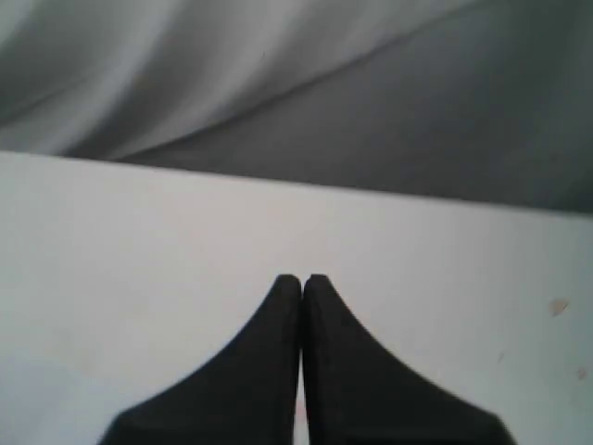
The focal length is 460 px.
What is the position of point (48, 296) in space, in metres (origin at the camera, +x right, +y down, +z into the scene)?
(-0.285, 0.106, 0.533)

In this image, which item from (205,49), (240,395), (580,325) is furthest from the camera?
(205,49)

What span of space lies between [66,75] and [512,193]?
859 mm

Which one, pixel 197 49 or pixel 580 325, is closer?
pixel 580 325

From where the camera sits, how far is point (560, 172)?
2.649ft

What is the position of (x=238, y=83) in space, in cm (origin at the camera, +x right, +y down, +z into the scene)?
(-10.6, -22.4, 85.0)

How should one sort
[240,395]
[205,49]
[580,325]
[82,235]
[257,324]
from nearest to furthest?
[240,395] < [257,324] < [580,325] < [82,235] < [205,49]

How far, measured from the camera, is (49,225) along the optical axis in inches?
24.97

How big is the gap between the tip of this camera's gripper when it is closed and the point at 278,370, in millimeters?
50

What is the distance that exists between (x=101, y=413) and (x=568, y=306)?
451 mm

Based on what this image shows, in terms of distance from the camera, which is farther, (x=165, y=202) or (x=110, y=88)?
(x=110, y=88)

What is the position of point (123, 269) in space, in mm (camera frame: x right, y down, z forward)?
(-207, 78, 553)

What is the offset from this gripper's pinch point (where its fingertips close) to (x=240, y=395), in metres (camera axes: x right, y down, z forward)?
(-0.009, -0.008, -0.058)

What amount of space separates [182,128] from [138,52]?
0.172m

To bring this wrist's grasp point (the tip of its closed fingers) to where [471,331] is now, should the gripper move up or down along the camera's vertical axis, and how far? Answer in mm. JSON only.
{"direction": "down", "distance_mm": 88}

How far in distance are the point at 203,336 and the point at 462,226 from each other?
0.323 meters

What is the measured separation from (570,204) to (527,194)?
75mm

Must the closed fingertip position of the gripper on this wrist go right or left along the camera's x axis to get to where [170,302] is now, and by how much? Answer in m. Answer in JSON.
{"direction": "left", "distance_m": 0.140}

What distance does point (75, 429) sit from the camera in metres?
0.405

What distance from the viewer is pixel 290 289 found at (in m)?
0.105

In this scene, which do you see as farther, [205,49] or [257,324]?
[205,49]

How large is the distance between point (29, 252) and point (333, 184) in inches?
21.88

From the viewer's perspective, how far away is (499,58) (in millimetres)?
720

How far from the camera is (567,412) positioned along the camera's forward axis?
37.7 centimetres

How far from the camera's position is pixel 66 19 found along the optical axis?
0.793 m

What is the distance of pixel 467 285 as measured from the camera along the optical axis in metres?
0.483

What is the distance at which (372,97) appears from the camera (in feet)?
2.646
